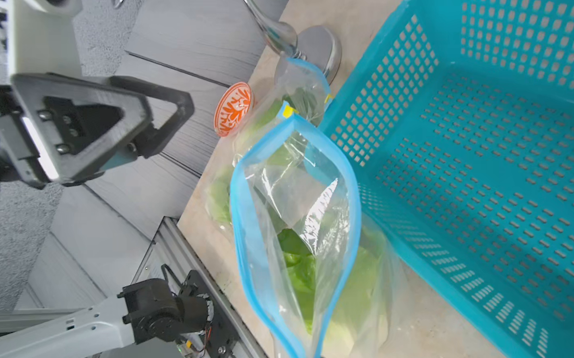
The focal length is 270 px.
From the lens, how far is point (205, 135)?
27.68 inches

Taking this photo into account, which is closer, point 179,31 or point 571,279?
point 571,279

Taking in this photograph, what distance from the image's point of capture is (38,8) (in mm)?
181

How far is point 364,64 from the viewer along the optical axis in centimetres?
32.6

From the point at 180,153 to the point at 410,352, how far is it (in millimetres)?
617

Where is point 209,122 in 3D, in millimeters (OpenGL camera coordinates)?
(-185, 124, -700)

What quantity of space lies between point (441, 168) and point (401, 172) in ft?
0.164

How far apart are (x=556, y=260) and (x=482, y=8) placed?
25.0 cm

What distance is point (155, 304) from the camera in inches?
16.26

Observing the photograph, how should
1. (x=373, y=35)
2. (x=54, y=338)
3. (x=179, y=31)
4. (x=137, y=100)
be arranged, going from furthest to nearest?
1. (x=179, y=31)
2. (x=373, y=35)
3. (x=54, y=338)
4. (x=137, y=100)

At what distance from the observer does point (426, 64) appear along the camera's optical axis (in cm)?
35.0

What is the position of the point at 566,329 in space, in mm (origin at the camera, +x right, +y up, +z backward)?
(255, -127, -210)

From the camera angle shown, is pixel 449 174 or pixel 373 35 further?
pixel 373 35

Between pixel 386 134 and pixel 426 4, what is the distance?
143mm

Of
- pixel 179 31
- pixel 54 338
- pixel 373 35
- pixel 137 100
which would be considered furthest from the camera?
pixel 179 31

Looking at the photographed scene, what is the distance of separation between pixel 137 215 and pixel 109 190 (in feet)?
0.268

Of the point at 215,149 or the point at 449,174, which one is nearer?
the point at 449,174

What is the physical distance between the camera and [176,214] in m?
0.735

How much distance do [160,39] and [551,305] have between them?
0.735 metres

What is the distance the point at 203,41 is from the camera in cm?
64.5

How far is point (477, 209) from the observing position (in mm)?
289

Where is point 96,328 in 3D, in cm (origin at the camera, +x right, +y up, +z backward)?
(-25.8, -19.3, -38.1)

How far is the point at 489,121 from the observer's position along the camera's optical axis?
1.016ft
